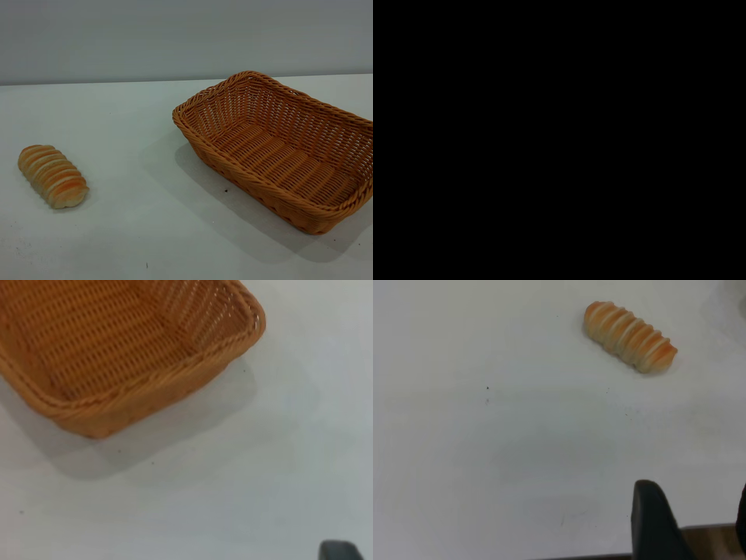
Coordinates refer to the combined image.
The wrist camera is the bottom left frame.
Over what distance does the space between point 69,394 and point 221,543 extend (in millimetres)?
186

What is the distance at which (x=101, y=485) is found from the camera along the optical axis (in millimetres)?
456

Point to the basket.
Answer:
(99,311)

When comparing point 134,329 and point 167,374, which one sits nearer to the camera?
point 167,374

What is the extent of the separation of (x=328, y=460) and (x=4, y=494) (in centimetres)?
27.4

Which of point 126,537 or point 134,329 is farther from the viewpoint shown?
point 134,329

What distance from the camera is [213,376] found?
48.2 centimetres

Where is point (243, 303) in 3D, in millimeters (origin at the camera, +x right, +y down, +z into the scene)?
(46, -94, 447)

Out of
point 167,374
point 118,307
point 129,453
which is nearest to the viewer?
point 167,374

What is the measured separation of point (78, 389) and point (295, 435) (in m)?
0.198

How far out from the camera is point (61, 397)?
489 millimetres

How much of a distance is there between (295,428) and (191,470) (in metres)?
0.105

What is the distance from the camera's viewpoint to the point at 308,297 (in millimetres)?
586

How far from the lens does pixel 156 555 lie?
427 mm

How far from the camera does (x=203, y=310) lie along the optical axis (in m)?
0.502

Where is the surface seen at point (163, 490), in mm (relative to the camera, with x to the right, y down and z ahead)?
(-19, 59, 457)

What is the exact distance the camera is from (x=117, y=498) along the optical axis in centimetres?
45.1

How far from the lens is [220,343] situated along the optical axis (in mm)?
424
